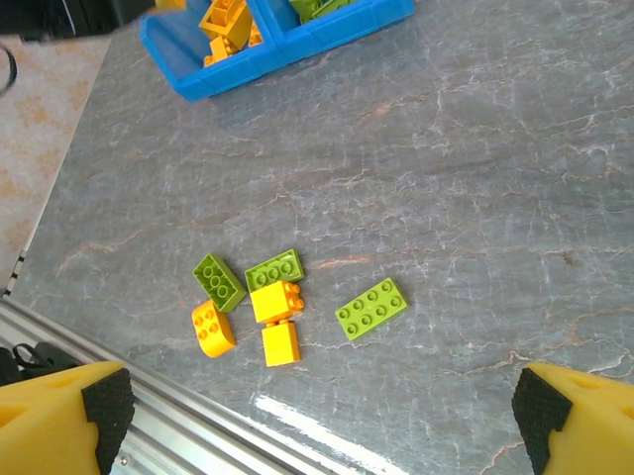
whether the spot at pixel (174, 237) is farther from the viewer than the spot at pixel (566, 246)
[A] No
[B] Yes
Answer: B
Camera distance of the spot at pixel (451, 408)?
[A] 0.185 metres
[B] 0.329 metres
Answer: B
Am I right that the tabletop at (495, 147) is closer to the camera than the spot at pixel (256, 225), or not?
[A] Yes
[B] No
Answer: A
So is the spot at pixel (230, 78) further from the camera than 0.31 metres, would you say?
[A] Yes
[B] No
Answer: A
